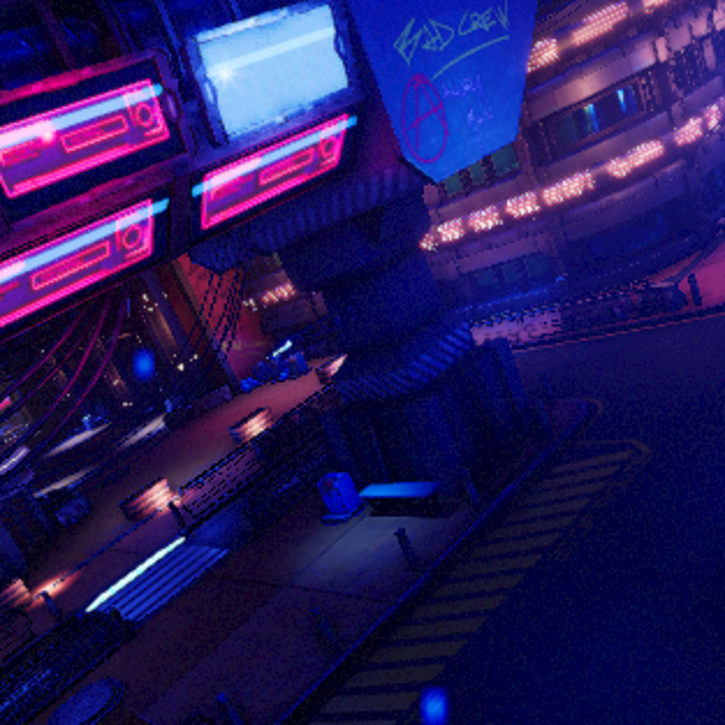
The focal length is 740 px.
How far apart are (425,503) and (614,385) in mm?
7657

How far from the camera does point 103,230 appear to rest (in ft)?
38.5

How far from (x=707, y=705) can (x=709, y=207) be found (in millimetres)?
28292

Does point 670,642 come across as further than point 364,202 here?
No

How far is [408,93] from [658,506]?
973 centimetres

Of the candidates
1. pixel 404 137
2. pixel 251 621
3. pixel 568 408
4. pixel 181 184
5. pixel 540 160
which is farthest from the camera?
pixel 540 160

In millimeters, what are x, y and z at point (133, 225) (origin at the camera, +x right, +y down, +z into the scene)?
(-3749, -2113, 12255)

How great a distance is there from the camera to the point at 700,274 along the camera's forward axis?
2940 cm

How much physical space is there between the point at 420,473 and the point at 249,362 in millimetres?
26941

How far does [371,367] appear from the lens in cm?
2036

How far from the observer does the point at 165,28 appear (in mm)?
12721

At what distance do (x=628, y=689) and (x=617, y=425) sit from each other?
10116 millimetres

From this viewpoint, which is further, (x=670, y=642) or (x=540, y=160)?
(x=540, y=160)

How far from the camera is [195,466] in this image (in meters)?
33.1

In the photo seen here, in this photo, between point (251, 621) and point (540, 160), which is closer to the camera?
point (251, 621)

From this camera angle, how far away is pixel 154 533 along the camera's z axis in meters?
26.5

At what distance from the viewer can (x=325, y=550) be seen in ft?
63.9

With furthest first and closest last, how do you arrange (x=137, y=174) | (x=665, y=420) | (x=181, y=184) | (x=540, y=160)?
(x=540, y=160) > (x=665, y=420) > (x=181, y=184) > (x=137, y=174)

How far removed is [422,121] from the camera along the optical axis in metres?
16.5

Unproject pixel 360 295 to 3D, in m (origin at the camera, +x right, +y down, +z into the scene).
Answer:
(-0.17, -1.55, 20.05)

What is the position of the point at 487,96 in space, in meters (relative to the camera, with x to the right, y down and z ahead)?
(2.55, -5.51, 18.10)

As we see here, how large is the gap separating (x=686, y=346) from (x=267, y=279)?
85.4 ft

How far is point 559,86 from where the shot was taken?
30.9 m
